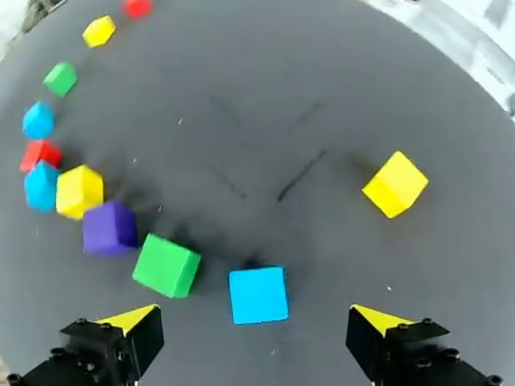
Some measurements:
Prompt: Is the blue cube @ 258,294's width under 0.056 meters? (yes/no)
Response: yes

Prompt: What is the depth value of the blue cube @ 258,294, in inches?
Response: 5.3 inches

